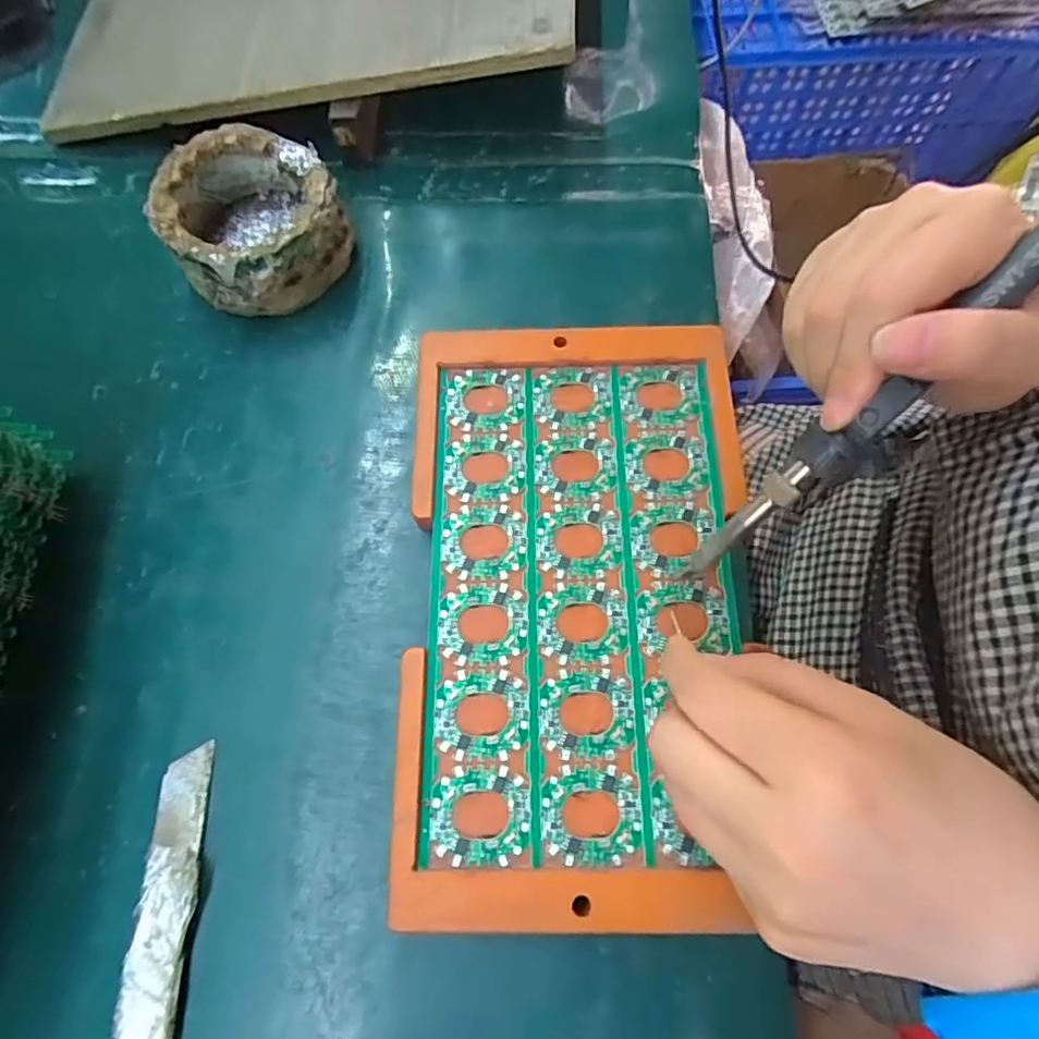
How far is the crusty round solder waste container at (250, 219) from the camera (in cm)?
30.1
